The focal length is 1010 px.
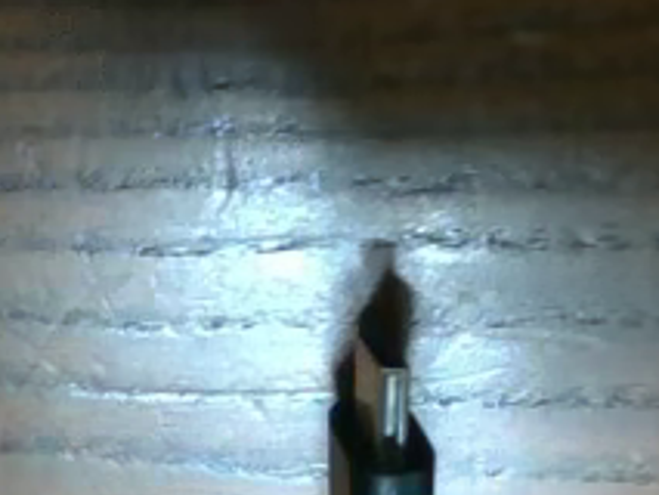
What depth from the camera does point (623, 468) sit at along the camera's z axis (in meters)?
0.09

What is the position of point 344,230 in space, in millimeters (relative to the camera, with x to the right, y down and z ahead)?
(1, -1, 73)

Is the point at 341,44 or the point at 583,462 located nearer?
the point at 341,44

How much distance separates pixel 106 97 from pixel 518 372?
1.53 inches

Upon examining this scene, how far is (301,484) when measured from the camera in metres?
0.09

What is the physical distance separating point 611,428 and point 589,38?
0.118 ft

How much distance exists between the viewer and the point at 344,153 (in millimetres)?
69

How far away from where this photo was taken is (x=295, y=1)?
6.3 cm

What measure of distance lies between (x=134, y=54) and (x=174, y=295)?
20mm

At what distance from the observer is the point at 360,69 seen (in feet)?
0.21

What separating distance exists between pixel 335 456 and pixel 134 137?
0.098 feet

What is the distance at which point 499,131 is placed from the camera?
6.8 cm

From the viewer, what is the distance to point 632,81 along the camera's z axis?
0.217 feet

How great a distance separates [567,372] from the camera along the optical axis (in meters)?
0.08

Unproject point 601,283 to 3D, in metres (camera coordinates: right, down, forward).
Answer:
(0.020, 0.003, 0.076)

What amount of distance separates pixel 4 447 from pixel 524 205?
4.9 cm

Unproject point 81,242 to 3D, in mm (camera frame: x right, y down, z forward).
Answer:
(-18, 0, 73)

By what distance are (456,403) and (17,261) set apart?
0.04m

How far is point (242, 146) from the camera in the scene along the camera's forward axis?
68 mm
